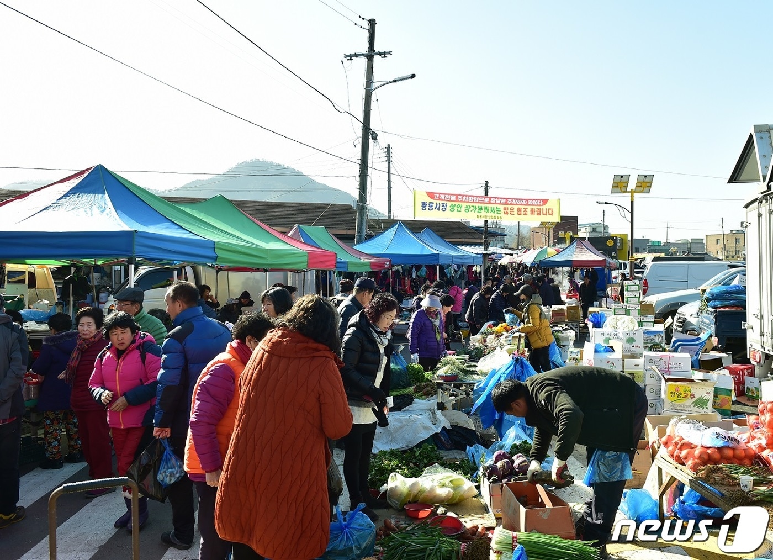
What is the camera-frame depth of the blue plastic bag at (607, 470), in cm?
378.3
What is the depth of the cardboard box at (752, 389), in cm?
789.8
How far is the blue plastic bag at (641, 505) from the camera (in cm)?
452.0
